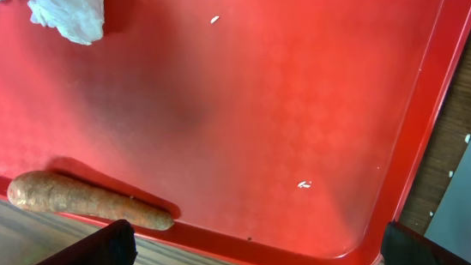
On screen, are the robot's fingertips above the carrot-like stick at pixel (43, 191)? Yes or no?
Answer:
no
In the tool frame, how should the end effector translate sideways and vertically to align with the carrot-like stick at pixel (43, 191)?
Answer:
left 0.183 m; down 0.072 m
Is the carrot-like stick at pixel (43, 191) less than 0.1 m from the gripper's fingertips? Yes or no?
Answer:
no
